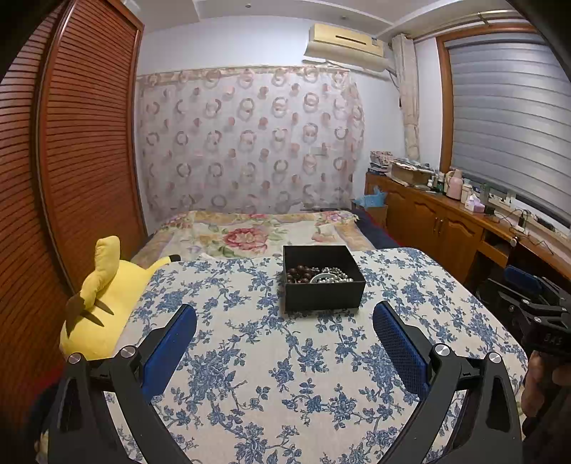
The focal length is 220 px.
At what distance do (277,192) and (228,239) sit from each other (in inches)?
45.12

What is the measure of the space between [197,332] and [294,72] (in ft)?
7.62

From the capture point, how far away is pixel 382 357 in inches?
10.07

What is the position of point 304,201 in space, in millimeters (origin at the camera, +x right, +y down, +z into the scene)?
(205, -446, 2316)

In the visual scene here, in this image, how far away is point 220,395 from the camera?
0.21 metres

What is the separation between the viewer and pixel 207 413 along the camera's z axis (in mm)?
181

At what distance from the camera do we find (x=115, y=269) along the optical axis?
49.6 centimetres

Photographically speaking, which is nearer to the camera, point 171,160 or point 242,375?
point 242,375

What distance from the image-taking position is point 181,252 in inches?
39.55

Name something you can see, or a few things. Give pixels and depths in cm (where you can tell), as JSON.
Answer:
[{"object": "pearl-like strand", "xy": [335, 277]}, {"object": "yellow plush toy", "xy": [104, 300], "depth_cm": 43.3}, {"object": "bed", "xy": [257, 232], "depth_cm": 132.6}, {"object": "wooden wardrobe", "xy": [71, 161]}, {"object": "flowered tablecloth", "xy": [271, 375], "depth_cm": 24.0}]

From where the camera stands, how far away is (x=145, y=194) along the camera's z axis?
195.5cm

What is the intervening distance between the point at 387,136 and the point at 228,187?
187.6 cm

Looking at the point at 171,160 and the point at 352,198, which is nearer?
the point at 171,160

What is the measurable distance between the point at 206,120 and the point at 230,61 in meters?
0.69

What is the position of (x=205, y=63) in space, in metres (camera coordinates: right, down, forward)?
(-0.786, -1.778, 1.521)

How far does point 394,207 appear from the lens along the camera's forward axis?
1862 mm

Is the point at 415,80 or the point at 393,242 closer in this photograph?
the point at 393,242

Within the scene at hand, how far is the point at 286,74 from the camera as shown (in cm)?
170.4
